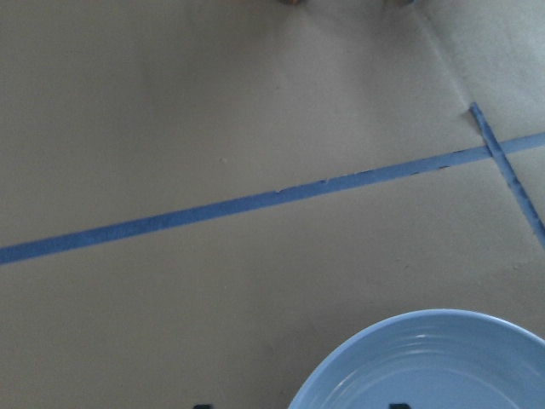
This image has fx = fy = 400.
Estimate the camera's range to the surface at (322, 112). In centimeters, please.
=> 27.8 cm
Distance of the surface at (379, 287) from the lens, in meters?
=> 0.241 m
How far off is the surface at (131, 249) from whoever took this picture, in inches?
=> 9.0 in
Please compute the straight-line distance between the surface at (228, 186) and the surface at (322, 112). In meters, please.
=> 0.087 m
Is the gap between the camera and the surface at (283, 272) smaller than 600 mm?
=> yes
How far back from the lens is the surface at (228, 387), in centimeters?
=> 21.3 cm
